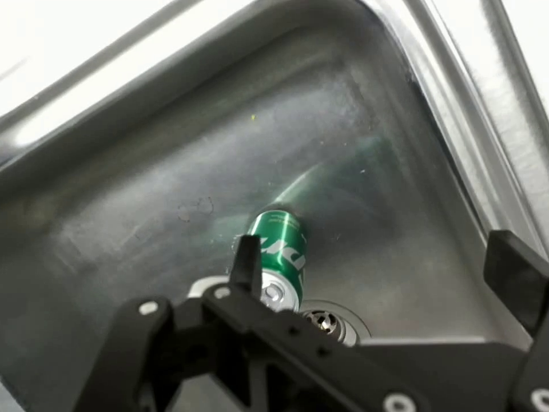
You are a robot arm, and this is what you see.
1. Estimate how far the surface at (190, 369) lies from the surface at (544, 251) in the physical scene. Use inches.
It's about 8.4 inches.
2. How far back from the lens is the surface at (128, 115) in inches?
About 12.3 inches.
3. If I'm looking through this camera, how far away is the surface at (421, 173) in inches?
Roughly 13.9 inches.
4. Tell me the distance from the viewpoint to the surface at (190, 369). Use inches.
That's 4.4 inches.
5. Tell me the distance from the viewpoint to the surface at (82, 142). Use inches.
It's about 13.0 inches away.
